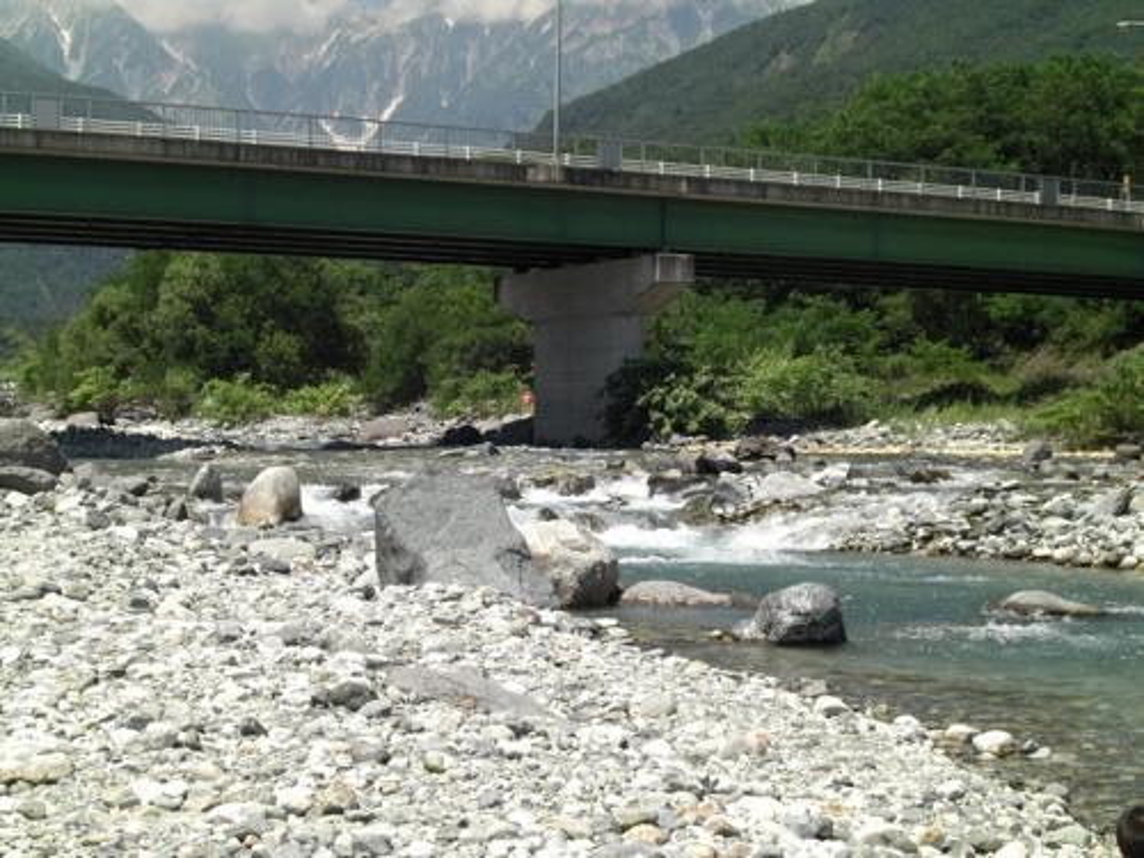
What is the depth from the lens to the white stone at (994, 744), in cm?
1286.7
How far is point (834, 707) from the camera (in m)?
13.930
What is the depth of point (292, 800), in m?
9.648
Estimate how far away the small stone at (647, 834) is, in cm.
951.6
